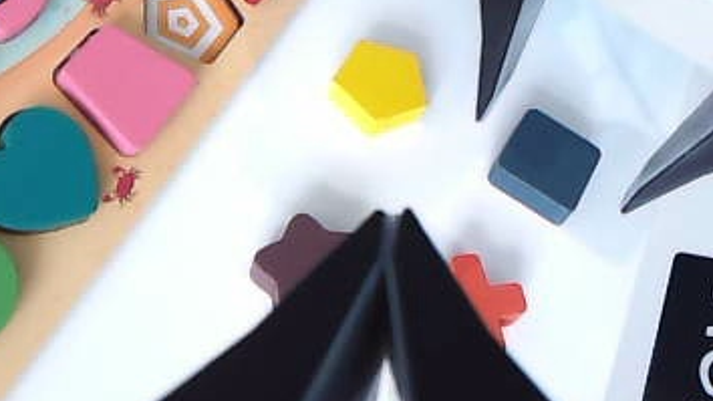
(1) Poking the yellow pentagon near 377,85 so it drifts toward the red cross: left or right side, as the camera sees it?
Solution: Left
(2) Would pulling the red cross toward the brown star block near 307,244 mean dragging it to the left in the image?
Solution: Yes
